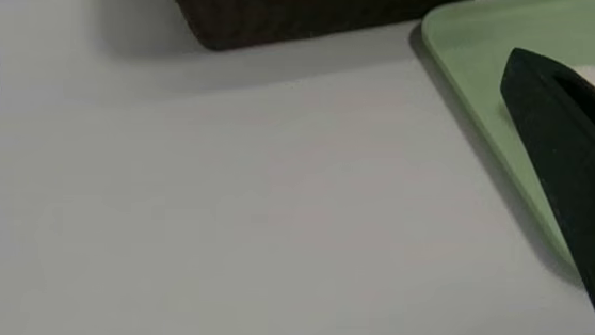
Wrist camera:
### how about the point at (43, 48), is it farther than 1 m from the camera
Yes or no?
No

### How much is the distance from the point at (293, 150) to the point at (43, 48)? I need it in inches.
~10.1 in

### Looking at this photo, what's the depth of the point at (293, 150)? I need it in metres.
~0.470 m

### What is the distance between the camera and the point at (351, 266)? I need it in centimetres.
~40.4 cm

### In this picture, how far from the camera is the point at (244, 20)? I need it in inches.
~20.5 in

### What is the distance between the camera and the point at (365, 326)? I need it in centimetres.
~37.8 cm

